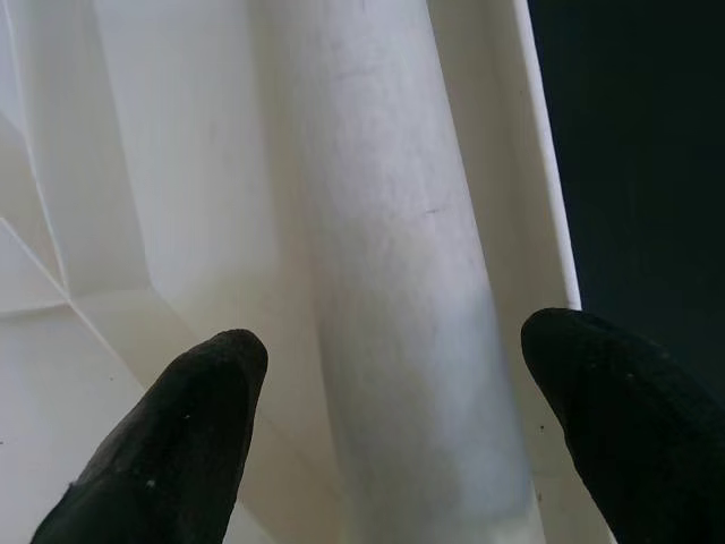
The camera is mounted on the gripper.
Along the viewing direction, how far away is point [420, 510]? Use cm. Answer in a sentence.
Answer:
Measured from the camera, point [420, 510] is 9.2 cm away.
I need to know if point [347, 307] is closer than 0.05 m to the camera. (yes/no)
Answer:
no
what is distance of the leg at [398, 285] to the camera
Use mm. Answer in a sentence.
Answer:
The depth of the leg at [398, 285] is 94 mm.
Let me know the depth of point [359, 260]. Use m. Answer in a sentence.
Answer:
Seen from the camera, point [359, 260] lies at a depth of 0.097 m.
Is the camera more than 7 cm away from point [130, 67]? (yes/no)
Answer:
yes
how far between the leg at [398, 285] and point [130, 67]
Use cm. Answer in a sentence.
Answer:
The 3D distance between the leg at [398, 285] and point [130, 67] comes to 11.4 cm.
